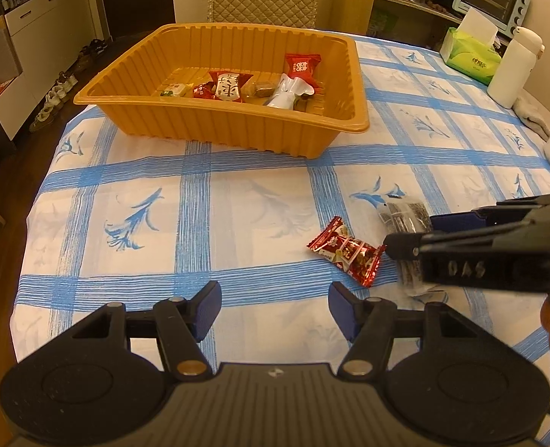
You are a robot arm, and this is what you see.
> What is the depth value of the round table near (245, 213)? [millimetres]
~225 mm
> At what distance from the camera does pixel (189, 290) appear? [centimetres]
~18.8 cm
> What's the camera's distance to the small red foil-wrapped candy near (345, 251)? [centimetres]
~19.8 cm
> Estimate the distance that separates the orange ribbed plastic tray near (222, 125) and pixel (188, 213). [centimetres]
~8.0 cm
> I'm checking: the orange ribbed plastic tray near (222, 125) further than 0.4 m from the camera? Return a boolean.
false
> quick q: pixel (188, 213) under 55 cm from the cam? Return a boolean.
true
